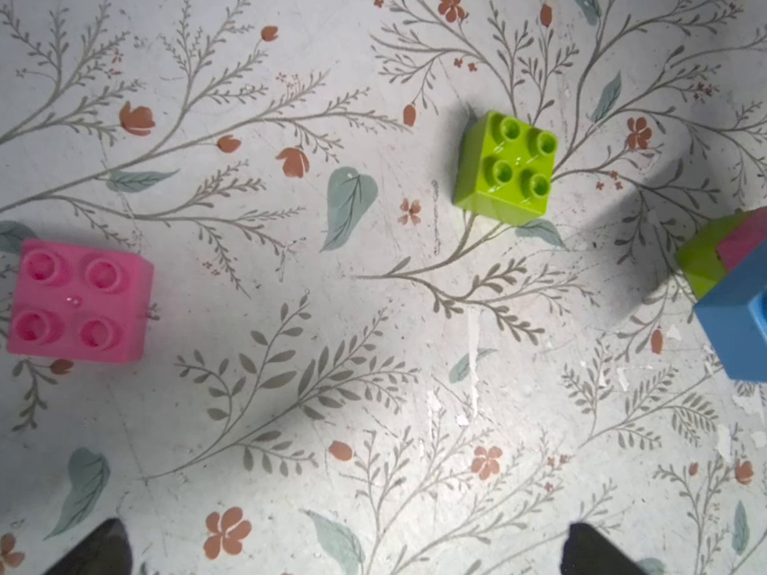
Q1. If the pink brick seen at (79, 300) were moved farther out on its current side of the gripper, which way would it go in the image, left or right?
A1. left

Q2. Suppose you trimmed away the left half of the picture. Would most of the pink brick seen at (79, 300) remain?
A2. no

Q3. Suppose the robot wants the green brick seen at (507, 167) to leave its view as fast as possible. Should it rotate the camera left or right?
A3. left

